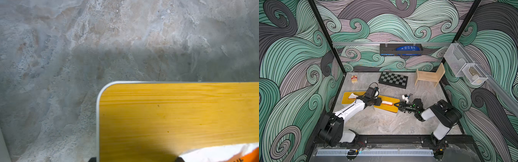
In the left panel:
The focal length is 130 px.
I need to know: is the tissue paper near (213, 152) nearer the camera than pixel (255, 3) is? yes
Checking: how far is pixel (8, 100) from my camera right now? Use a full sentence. Relative to the camera, pixel (8, 100) sits at a depth of 15.8 cm.
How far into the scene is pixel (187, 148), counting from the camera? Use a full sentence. Seen from the camera, pixel (187, 148) lies at a depth of 8.3 cm.
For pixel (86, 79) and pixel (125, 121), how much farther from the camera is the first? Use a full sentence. With pixel (125, 121) set to zero depth, pixel (86, 79) sits at 9.7 cm.
